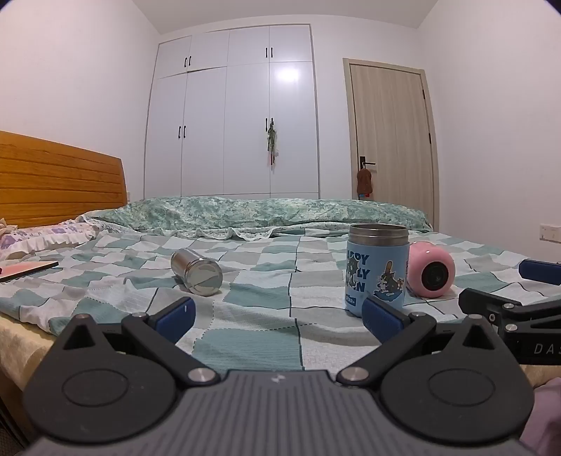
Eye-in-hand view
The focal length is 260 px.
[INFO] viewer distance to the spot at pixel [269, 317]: 27.8 cm
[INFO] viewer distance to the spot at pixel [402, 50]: 208.6 cm
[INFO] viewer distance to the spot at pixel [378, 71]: 214.0 cm
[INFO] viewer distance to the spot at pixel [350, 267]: 31.2 cm
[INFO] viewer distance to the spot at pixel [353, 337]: 23.5 cm
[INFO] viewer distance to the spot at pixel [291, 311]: 33.0 cm
